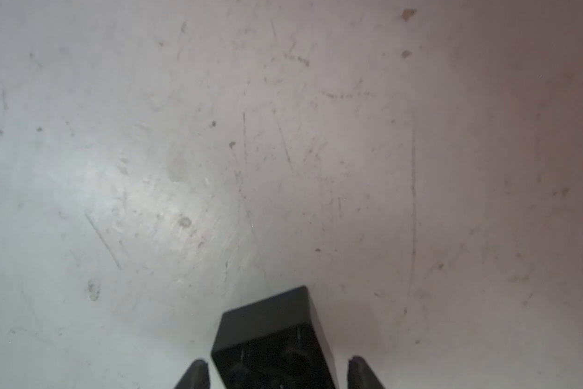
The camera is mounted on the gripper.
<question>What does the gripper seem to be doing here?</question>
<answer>Picking up or placing an object</answer>
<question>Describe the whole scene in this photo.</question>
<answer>A dark, block-shaped object sits at the bottom of the view, between the two dark fingertips of a gripper. Behind it is a pale, scuffed surface with scratches, small specks and brownish marks. The surface has a soft bright glare on the left and a pinkish tint toward the right.</answer>
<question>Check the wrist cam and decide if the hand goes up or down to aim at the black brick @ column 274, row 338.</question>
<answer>up</answer>
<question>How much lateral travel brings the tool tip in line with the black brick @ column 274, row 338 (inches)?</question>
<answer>left: 0.1</answer>
